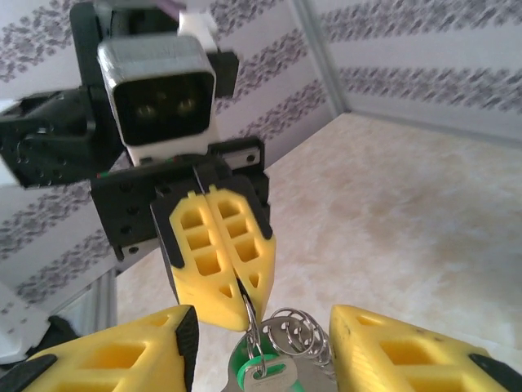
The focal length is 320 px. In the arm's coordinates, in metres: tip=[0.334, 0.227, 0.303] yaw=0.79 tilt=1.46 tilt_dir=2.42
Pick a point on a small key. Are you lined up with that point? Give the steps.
Small key: pixel (283, 361)
Going straight down, the gripper lands: below the image
Offset right in the image ≈ -0.017 m
Offset up in the image ≈ 0.021 m
Image right, in the arm's axes = (cos(yaw), sin(yaw)) = (cos(0.79), sin(0.79)) = (0.704, 0.710)
Image up, in the arm's axes = (-sin(yaw), cos(yaw)) = (-0.710, 0.704)
Move = offset right * image right + offset up * image up = -0.017 * (0.704, 0.710) + 0.021 * (-0.710, 0.704) = (-0.027, 0.003) m
Target = tip + move = (0.334, 0.227) + (-0.027, 0.003) = (0.307, 0.230) m
Length of the move = sqrt((-0.027)^2 + 0.003^2) = 0.027 m
Lined up (within 0.02 m)? 0.027 >= 0.02, so no
